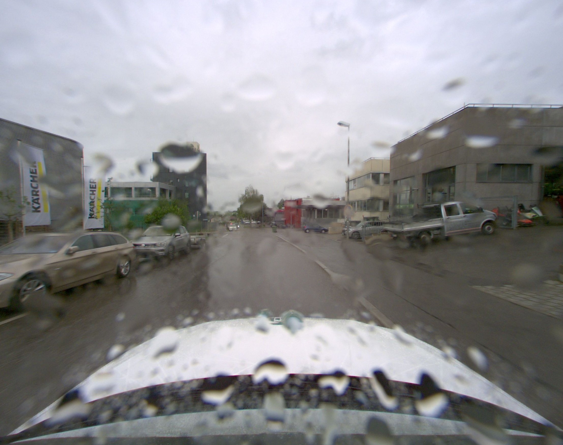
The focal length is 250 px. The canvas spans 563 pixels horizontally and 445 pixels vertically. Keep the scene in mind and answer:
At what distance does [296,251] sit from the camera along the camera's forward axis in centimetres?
1375

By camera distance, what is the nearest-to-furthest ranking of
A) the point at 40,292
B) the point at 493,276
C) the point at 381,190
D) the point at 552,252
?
1. the point at 40,292
2. the point at 493,276
3. the point at 552,252
4. the point at 381,190

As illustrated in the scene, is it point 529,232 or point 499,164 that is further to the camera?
point 499,164

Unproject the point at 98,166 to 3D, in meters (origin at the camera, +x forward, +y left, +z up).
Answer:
(15.74, 11.90, 3.55)

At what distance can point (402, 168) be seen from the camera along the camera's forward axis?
23750 mm

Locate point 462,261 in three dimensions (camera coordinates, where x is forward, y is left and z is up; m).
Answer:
(8.31, -6.02, -1.28)

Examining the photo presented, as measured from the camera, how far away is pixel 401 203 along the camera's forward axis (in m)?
24.4

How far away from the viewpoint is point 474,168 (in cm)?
1615

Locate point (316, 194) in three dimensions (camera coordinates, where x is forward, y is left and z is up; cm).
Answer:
(7527, -1045, 828)

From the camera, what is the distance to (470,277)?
6.47m

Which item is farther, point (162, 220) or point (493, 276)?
point (162, 220)

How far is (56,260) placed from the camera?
5.19 m

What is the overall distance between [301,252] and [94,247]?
8.90 metres

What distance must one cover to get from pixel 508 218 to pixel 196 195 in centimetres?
6549

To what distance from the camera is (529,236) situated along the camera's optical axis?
35.7 feet

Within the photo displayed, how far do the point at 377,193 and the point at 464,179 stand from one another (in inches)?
565

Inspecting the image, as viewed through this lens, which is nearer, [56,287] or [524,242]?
[56,287]

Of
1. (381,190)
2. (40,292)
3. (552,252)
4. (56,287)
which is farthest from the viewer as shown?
(381,190)

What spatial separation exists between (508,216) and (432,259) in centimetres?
954

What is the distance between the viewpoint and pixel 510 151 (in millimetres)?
16228

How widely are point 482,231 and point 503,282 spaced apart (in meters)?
8.80

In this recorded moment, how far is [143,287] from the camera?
1027 centimetres

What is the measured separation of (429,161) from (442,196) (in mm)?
6827
